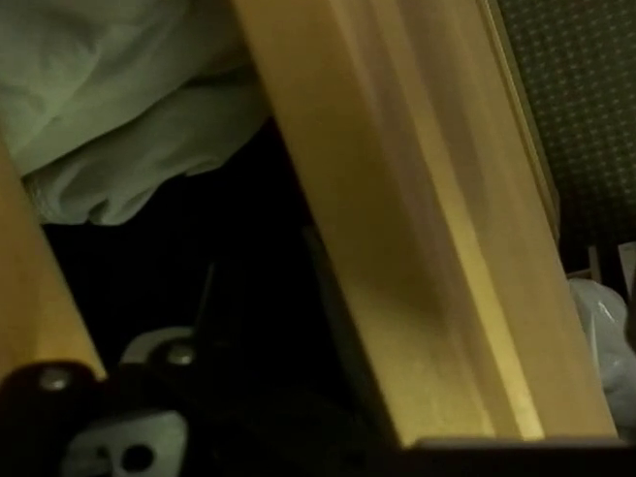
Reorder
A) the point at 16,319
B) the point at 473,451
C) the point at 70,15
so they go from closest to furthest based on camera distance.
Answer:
the point at 473,451, the point at 16,319, the point at 70,15

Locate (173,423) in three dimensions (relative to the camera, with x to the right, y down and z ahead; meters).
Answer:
(-0.022, 0.029, 0.110)

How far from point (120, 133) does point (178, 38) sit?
1.74 inches

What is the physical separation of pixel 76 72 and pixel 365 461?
173 mm

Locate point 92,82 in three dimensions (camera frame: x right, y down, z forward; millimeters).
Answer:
(-72, -50, 225)

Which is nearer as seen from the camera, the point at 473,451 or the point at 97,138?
the point at 473,451

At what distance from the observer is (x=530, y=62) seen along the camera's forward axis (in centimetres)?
129.2

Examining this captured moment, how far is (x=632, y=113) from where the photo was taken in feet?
4.150

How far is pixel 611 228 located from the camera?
1337mm

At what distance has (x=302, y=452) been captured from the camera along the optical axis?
0.283ft

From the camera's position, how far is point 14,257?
0.133m

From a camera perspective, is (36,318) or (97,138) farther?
(97,138)

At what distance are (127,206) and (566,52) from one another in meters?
1.172

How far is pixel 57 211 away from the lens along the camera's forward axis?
10.25 inches

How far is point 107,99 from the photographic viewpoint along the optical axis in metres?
0.232

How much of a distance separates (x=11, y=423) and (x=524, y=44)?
1.314 metres

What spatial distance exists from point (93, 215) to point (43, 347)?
139 mm

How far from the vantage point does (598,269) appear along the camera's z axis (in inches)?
49.42

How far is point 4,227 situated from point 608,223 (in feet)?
4.417

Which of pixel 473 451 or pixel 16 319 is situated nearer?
pixel 473 451

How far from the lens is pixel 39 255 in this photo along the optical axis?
0.455 feet

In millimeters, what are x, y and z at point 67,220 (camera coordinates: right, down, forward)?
(-93, -7, 264)

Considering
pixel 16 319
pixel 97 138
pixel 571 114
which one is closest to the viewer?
pixel 16 319
